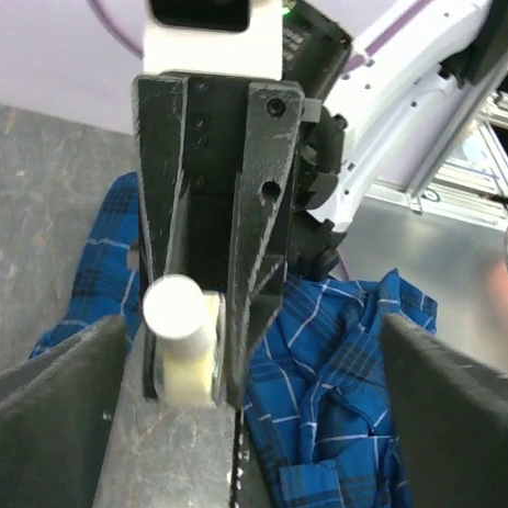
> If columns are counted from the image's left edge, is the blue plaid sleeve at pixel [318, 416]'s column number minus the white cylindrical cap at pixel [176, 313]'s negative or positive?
positive
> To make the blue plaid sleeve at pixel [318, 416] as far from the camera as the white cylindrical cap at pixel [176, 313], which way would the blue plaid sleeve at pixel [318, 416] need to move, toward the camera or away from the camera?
toward the camera
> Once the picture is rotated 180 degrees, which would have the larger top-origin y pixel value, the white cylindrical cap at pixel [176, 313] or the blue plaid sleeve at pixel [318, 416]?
the white cylindrical cap
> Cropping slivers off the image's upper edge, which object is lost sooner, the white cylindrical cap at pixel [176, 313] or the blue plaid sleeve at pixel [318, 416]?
the white cylindrical cap
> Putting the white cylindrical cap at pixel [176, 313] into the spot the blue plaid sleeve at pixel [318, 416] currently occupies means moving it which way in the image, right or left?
right
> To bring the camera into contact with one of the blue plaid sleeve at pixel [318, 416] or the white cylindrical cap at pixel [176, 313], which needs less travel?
the white cylindrical cap
